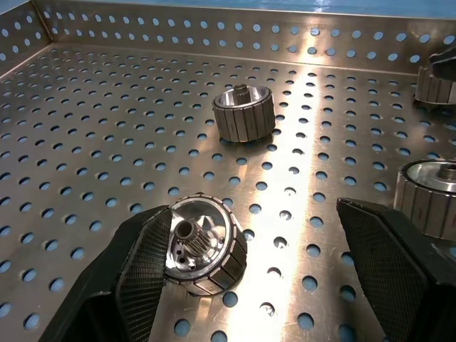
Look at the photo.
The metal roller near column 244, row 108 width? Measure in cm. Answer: 3.6
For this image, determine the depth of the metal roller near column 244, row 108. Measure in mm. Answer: 164
